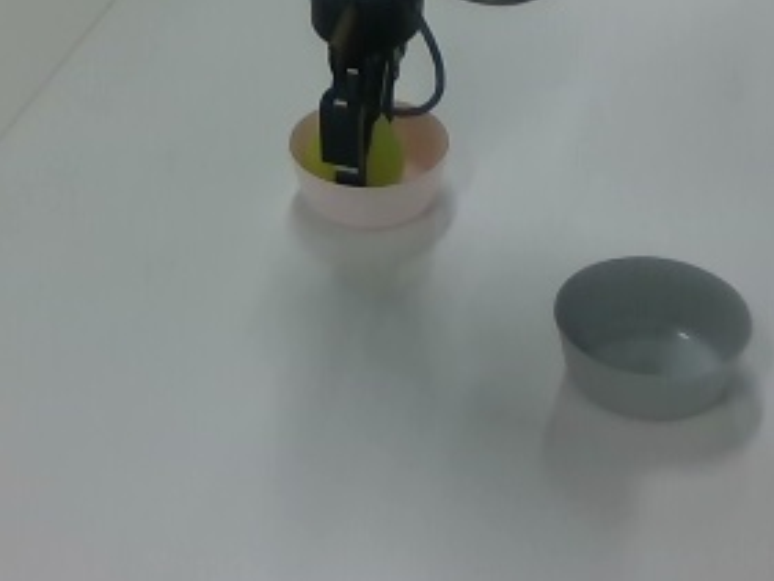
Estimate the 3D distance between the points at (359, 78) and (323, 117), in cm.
3.5
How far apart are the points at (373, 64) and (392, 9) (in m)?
0.055
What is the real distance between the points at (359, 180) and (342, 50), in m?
0.111
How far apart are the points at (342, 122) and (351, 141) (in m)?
0.017
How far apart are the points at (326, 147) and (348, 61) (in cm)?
6.0
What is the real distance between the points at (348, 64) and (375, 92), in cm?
3.5
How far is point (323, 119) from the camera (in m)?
1.094
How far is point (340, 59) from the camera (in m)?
1.094
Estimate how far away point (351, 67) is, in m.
1.095
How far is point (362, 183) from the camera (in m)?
1.162
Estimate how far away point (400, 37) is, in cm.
108.3
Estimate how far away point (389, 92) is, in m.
1.197
